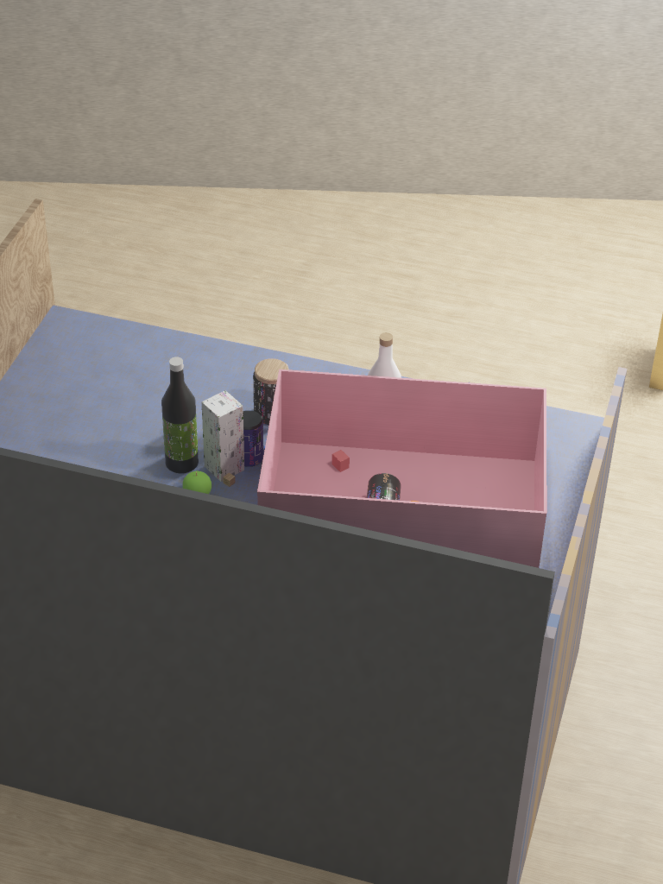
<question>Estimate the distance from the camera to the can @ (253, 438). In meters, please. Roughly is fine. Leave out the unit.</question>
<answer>3.9</answer>
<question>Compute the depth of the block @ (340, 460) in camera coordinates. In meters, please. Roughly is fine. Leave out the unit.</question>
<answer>3.9</answer>
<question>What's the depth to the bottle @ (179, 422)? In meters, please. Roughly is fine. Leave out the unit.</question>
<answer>3.8</answer>
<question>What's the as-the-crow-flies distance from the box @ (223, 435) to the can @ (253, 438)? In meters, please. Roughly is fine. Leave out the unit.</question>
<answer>0.1</answer>
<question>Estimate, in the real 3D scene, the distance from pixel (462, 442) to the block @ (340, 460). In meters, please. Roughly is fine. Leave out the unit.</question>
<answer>0.3</answer>
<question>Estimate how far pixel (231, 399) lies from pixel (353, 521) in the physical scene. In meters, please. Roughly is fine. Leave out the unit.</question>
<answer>0.4</answer>
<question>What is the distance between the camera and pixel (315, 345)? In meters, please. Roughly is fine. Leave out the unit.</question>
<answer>5.6</answer>
